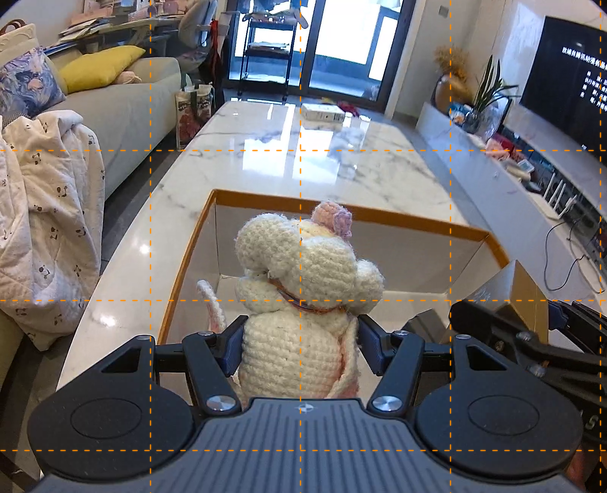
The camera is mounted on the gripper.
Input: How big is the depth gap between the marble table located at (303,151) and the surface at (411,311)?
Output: Roughly 27.0 cm.
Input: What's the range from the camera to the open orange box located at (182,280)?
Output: Roughly 16.9 cm.
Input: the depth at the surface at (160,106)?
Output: Roughly 102.2 cm.
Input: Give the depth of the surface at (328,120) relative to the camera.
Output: Roughly 76.4 cm.
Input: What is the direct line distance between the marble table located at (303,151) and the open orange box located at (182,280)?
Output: Roughly 49.1 cm.
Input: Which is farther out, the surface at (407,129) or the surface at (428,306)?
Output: The surface at (407,129).
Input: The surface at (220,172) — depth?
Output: Roughly 47.6 cm.
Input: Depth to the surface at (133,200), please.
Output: Roughly 96.7 cm.
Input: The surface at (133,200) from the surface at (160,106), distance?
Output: Roughly 44.8 cm.
